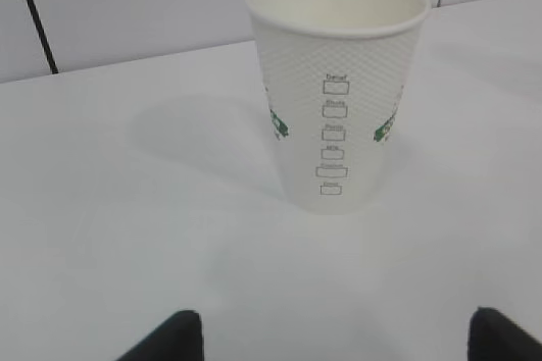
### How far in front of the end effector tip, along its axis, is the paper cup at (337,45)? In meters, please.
Around 0.11 meters to go.

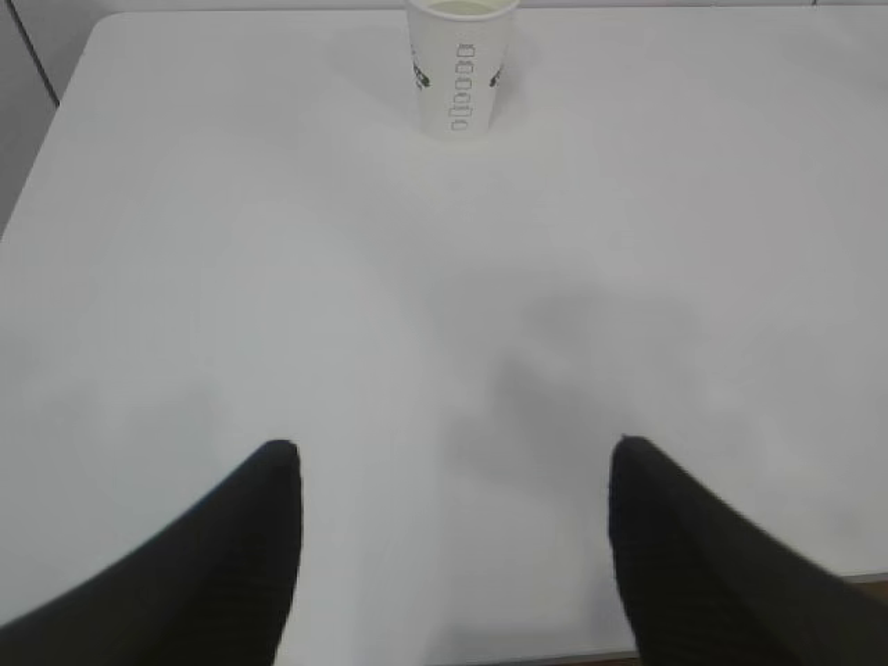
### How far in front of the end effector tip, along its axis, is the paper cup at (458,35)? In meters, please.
Around 0.31 meters to go.

